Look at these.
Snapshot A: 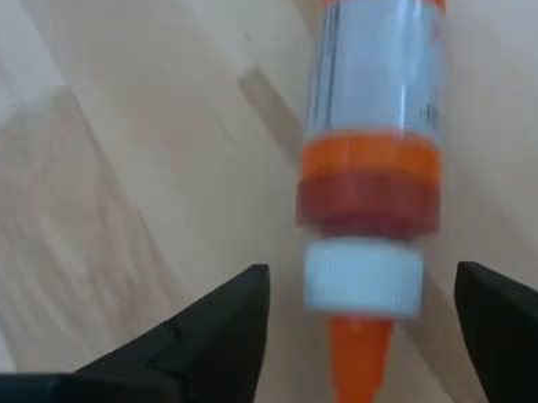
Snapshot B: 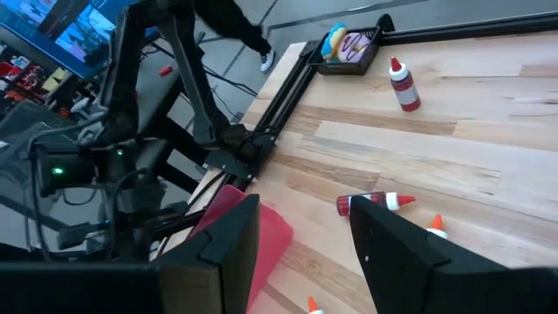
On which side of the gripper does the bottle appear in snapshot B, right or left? right
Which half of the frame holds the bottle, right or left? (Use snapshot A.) right
